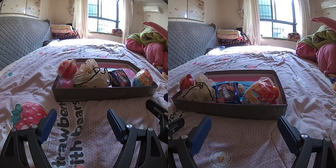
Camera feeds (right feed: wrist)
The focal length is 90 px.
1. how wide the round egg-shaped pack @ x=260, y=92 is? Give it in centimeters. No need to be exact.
5
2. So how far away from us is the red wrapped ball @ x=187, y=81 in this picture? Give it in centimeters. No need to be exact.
22
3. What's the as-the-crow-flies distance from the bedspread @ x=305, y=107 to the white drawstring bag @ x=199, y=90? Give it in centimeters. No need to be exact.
26
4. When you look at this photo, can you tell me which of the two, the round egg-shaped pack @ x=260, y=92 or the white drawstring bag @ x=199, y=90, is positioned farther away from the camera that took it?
white drawstring bag
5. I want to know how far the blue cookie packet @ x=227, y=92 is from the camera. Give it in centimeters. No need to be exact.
20
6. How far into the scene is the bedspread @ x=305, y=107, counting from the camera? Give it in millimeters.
197
